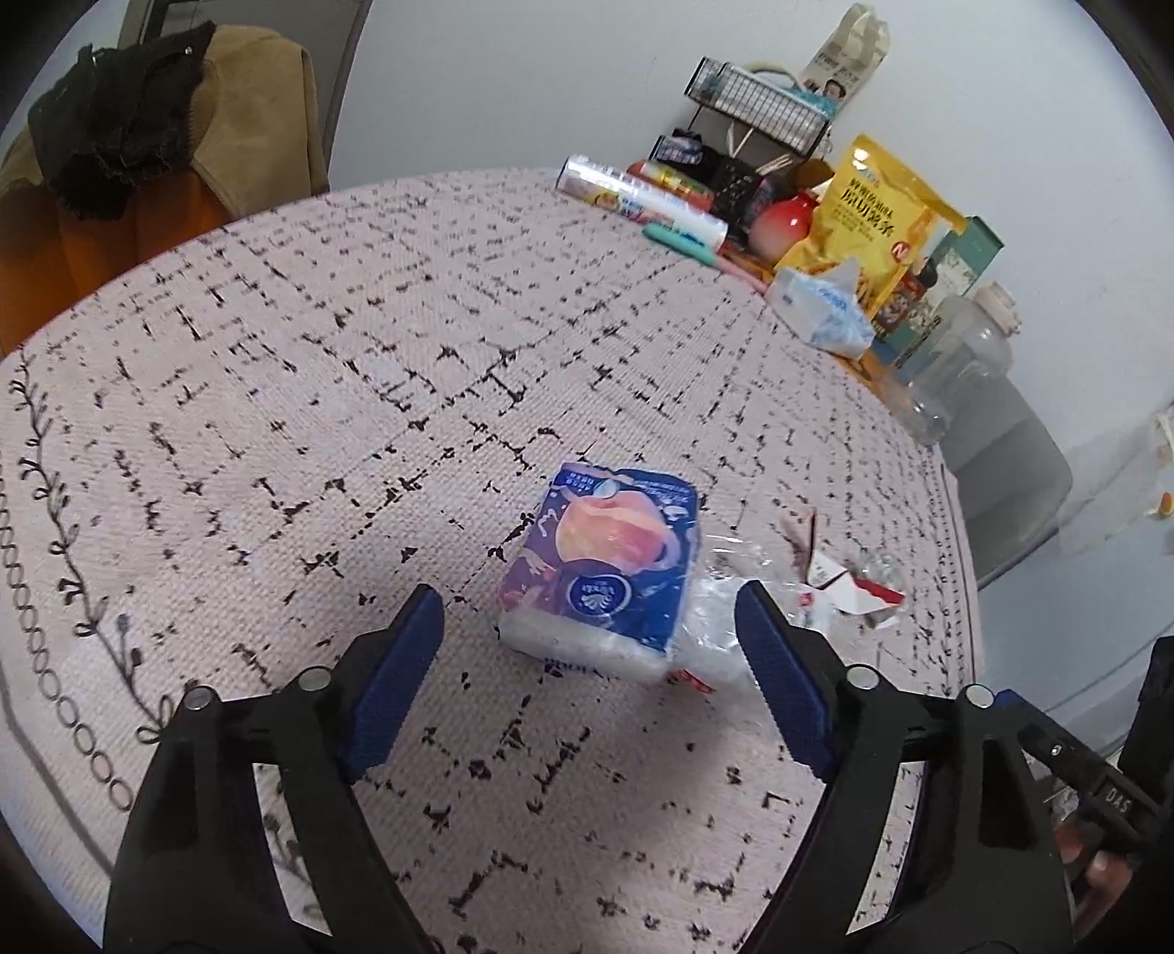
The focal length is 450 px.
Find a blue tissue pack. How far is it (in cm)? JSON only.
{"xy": [602, 566], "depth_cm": 14.0}
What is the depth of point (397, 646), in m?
0.083
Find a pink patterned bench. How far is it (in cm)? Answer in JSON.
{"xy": [294, 368], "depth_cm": 16.9}
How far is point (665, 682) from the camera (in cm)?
15.2
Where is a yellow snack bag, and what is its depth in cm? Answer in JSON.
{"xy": [870, 213], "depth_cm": 47.8}
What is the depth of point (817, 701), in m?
0.067
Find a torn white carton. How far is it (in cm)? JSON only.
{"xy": [844, 588], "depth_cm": 21.3}
